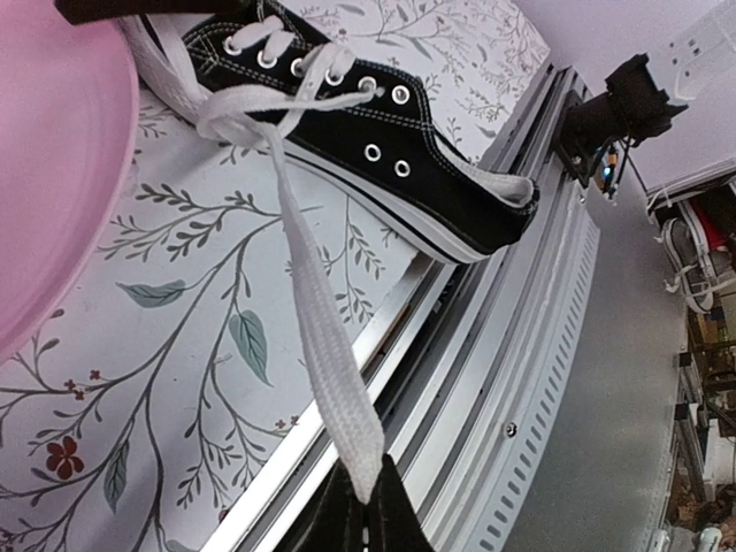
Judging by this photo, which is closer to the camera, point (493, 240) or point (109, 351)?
point (109, 351)

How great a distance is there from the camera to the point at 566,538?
24.7 cm

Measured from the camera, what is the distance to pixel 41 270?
0.12m

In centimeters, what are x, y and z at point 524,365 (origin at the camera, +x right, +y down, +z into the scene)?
(11.3, 6.7, 25.6)

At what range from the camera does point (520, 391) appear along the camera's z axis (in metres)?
0.25

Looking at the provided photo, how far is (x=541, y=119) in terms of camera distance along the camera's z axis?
386mm

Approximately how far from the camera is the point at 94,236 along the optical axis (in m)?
0.11

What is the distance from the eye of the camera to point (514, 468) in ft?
0.75

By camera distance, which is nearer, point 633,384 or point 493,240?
point 493,240

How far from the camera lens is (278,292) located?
17.3 cm

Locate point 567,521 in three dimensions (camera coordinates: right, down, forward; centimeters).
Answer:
(17.0, 21.0, 25.2)

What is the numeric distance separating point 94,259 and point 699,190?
0.82 m

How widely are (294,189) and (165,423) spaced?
124mm

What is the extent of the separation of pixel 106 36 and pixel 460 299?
0.795 feet

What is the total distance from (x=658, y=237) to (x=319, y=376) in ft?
2.50

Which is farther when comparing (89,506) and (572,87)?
(572,87)

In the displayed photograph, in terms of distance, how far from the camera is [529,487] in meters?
0.23

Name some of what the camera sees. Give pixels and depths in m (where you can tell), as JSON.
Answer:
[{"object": "metal rail", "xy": [483, 380], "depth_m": 0.231}, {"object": "white lace", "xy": [311, 299]}, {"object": "shoe", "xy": [380, 150], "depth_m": 0.181}, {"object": "plate", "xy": [46, 173], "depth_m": 0.120}]
